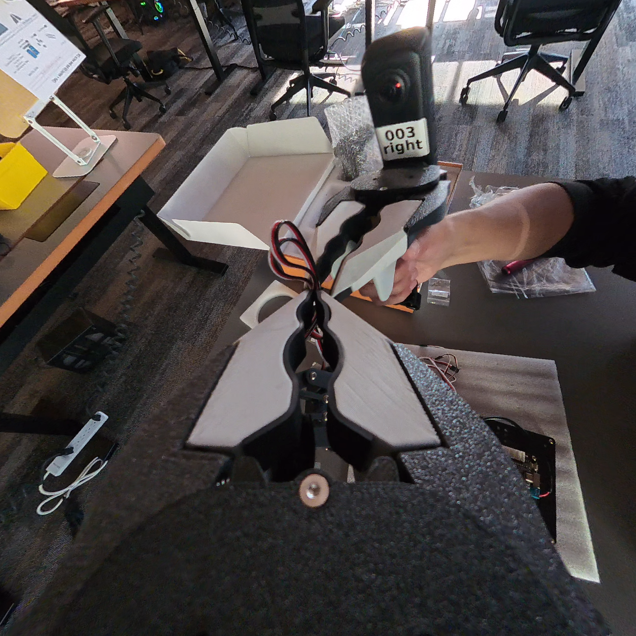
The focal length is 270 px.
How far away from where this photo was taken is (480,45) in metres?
2.244

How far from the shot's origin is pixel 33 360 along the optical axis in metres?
1.538

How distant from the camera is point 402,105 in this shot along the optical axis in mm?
193

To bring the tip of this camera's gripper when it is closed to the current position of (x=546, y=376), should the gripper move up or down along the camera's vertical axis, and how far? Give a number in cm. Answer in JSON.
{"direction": "down", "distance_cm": 11.0}

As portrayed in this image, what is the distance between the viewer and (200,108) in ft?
8.470

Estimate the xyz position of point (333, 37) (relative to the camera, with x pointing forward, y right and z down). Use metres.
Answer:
(2.737, 0.158, -2.873)

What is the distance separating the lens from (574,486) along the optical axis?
366 mm

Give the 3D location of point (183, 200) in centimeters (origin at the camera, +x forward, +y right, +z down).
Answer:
(66.1, -33.3, -29.0)

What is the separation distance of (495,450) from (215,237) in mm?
630

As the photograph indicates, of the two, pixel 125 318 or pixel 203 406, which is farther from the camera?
pixel 125 318

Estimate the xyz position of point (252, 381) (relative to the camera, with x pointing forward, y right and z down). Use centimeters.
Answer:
(8.0, -2.0, 1.9)

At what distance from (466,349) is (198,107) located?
130.64 inches

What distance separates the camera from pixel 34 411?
54.48 inches

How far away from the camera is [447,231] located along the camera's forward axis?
286mm

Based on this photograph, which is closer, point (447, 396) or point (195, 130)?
point (447, 396)

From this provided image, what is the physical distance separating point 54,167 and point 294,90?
6.279ft

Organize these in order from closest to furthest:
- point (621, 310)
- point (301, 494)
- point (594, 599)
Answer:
point (301, 494) < point (594, 599) < point (621, 310)

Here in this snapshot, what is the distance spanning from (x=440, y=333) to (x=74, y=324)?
5.476 feet

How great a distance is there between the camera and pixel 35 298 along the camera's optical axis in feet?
2.610

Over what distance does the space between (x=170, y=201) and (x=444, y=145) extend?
1847 mm

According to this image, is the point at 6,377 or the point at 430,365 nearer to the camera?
the point at 430,365

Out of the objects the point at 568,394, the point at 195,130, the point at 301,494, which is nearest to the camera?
the point at 301,494

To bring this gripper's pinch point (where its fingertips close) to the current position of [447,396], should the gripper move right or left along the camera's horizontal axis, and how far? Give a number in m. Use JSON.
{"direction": "right", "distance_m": 0.037}

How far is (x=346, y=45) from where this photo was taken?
2.649 metres

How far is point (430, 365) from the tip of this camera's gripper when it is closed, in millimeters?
382

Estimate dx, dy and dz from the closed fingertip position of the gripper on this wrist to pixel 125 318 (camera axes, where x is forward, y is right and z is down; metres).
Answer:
(1.391, -1.115, 0.015)

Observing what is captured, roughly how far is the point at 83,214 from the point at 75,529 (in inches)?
48.69
